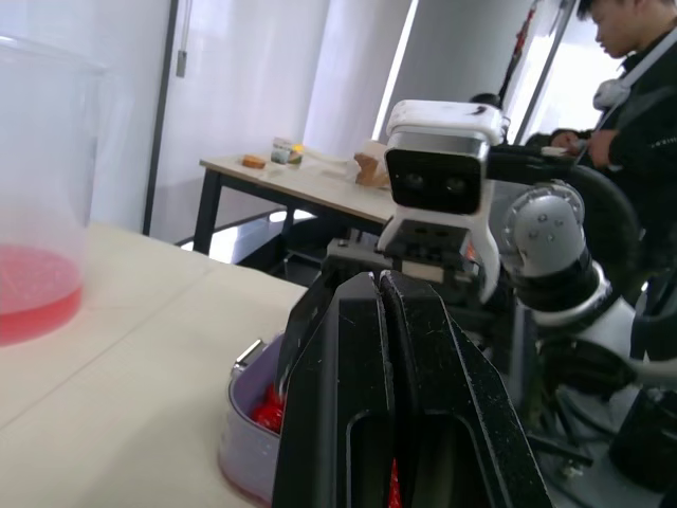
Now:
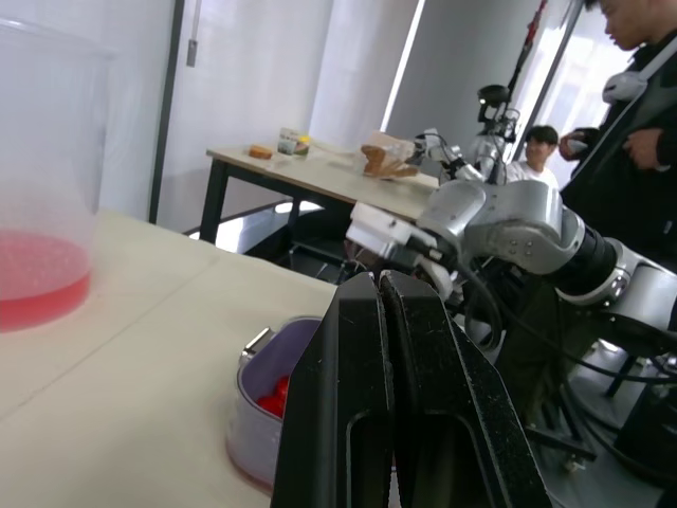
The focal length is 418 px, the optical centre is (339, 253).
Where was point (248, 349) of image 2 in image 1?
[239, 362]
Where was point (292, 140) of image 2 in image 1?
[285, 149]
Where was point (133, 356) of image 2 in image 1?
[125, 369]
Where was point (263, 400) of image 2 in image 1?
[255, 413]
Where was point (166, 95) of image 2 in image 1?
[159, 107]
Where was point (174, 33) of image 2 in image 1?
[166, 45]
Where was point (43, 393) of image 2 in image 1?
[33, 409]
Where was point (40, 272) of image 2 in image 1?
[31, 286]
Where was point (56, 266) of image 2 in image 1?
[47, 280]
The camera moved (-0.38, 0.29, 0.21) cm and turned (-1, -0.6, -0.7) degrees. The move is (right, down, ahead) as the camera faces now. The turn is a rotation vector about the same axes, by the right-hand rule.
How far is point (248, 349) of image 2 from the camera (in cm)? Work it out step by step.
Same point in image 1: (239, 362)
Lens distortion: small
With the camera's turn undone = (239, 362) rotated by (1, 0.6, 0.7) degrees = (243, 353)
Parallax in x = 243 - 248 = -5 px, too small to triangulate
Depth by eye ~ 31.5 cm
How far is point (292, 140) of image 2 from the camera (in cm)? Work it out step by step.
Same point in image 1: (285, 149)
Lens distortion: small
With the camera's turn undone = (285, 149) rotated by (1, 0.6, 0.7) degrees = (291, 141)
Parallax in x = 291 - 292 = -1 px, too small to triangulate
Depth by eye ~ 153.9 cm
